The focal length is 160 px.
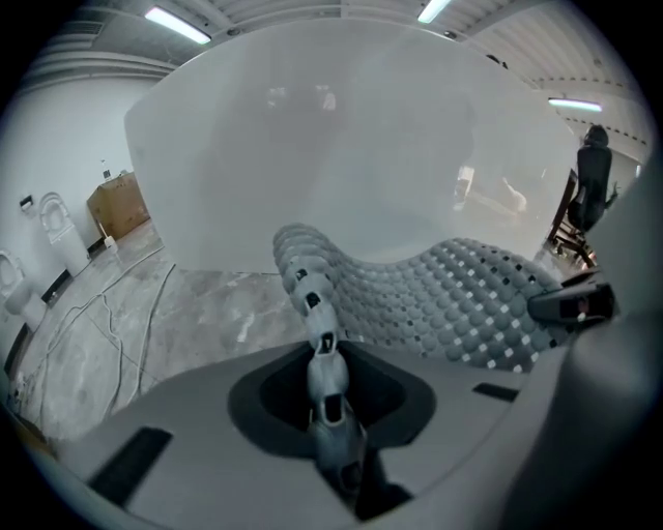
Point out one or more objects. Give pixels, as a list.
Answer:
- white bathtub (310, 155)

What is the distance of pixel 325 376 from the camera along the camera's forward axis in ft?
0.25
